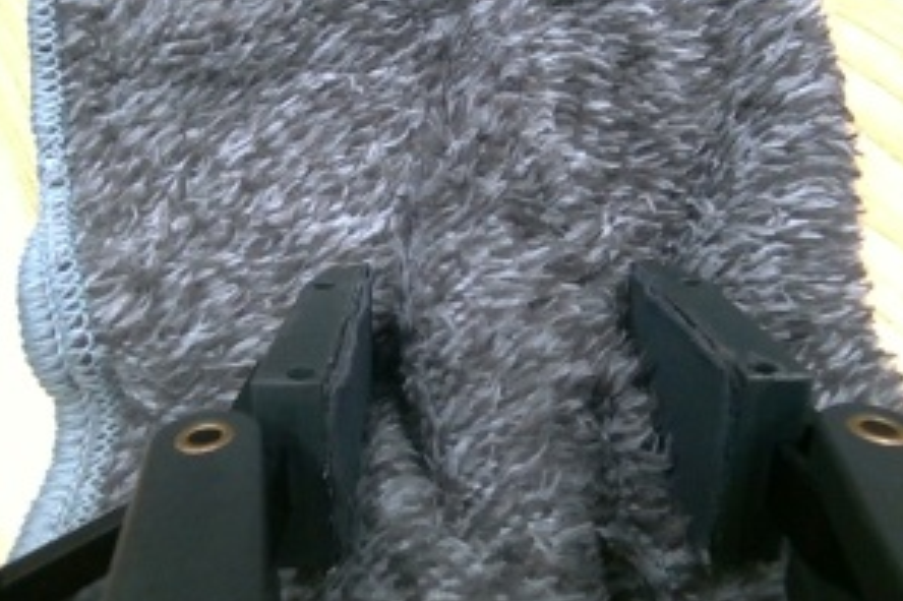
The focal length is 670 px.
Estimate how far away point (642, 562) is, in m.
0.081
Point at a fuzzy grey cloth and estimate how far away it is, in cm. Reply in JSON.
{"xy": [489, 99], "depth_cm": 11.6}
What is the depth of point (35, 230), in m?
0.111
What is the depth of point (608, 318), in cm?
9.6
